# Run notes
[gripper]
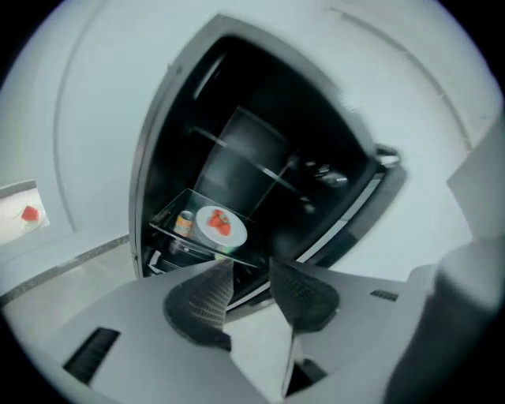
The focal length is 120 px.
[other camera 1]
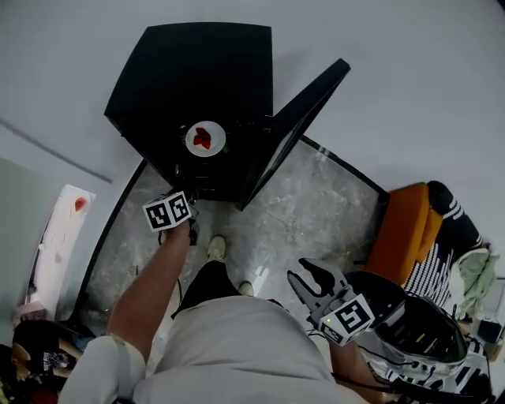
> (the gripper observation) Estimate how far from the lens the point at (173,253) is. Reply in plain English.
Somewhere near 460 mm.
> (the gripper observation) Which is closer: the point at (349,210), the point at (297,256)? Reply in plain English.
The point at (349,210) is closer.
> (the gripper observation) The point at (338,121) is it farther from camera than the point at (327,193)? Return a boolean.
false
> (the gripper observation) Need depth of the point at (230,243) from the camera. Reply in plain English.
I'd say 300 mm.
